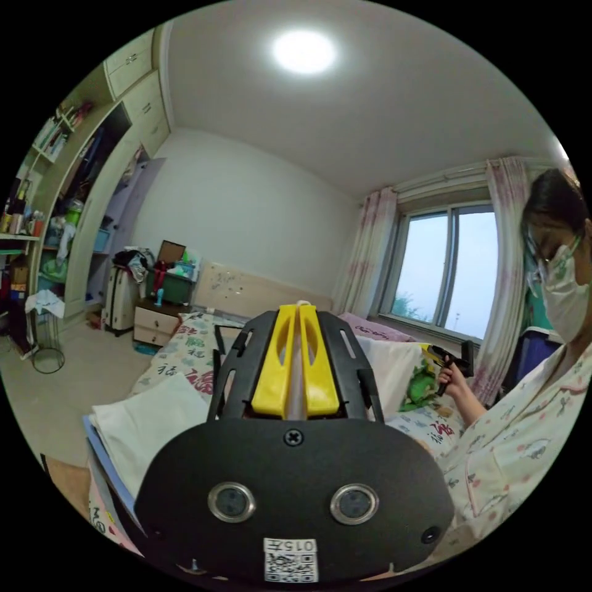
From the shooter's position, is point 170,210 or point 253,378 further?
point 170,210

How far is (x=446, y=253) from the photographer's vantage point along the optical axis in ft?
5.846

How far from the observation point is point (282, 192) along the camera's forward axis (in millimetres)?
2537

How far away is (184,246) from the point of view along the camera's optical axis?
1973 mm

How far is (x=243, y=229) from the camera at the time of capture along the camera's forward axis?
2362mm

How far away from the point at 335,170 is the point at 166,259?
3.085 meters

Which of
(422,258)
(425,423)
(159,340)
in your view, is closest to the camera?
(425,423)

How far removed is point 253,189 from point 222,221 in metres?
0.734

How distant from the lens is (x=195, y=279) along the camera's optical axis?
2.055 metres

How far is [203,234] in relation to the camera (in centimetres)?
213.3

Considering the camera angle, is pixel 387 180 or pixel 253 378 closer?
pixel 253 378

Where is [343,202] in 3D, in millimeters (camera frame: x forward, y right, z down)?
(3070, 906, -2006)

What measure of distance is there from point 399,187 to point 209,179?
3.142 metres

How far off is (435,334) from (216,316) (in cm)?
270.7

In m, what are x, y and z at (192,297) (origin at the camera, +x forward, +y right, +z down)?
(2.096, -1.439, -0.071)

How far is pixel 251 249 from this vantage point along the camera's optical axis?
2441 millimetres

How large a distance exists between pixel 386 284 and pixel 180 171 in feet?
12.415

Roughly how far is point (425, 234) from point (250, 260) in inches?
108.46

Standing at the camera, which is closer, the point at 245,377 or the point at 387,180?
the point at 245,377

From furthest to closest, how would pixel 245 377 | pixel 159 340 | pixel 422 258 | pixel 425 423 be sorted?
pixel 422 258 → pixel 159 340 → pixel 425 423 → pixel 245 377

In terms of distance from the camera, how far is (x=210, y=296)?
7.216ft

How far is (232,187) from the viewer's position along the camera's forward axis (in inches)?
87.10

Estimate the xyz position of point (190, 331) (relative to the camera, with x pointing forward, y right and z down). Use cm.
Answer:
(136.0, -96.2, 25.6)
